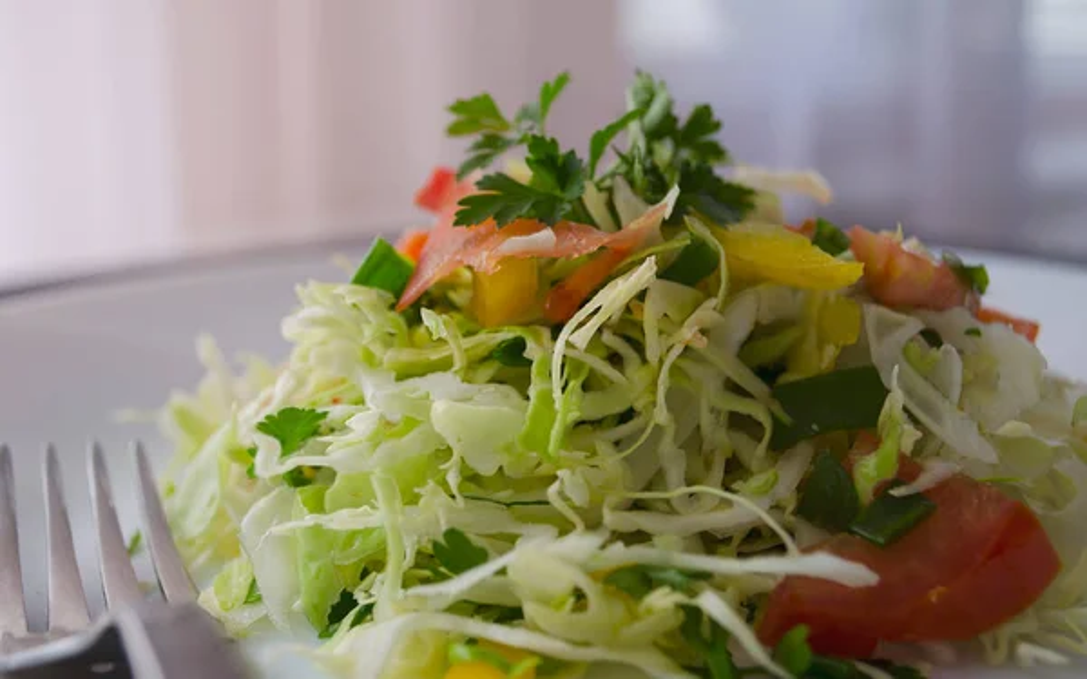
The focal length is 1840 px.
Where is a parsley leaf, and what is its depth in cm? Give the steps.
Location: (531, 196)
Opposite edges: (453, 219), (584, 167)
Span in the image = sqrt((584 - 453)^2 + (219 - 167)^2) = 141 px
True span: about 2.8 cm
Distance from the camera = focal length * true span / span in the image = 1840 * 2.8 / 141 = 36.5 cm
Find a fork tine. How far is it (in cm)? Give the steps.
Location: (62, 556)
Opposite edges: (49, 446), (71, 629)
Span in the image = sqrt((71 - 49)^2 + (629 - 446)^2) = 184 px
True span: about 3.4 cm
Distance from the camera = focal length * true span / span in the image = 1840 * 3.4 / 184 = 34.0 cm
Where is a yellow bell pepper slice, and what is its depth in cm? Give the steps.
Location: (783, 258)
Opposite edges: (714, 234), (859, 277)
Span in the image = sqrt((859 - 714)^2 + (277 - 234)^2) = 151 px
True span: about 3.0 cm
Distance from the camera = focal length * true span / span in the image = 1840 * 3.0 / 151 = 36.6 cm
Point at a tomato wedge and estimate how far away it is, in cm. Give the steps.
Location: (926, 574)
Opposite edges: (759, 636), (1042, 535)
Span in the image = sqrt((1042 - 759)^2 + (636 - 535)^2) = 300 px
True span: about 5.2 cm
Distance from the camera = focal length * true span / span in the image = 1840 * 5.2 / 300 = 31.9 cm
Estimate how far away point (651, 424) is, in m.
0.336
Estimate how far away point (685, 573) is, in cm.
31.3
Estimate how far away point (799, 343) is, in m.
0.358
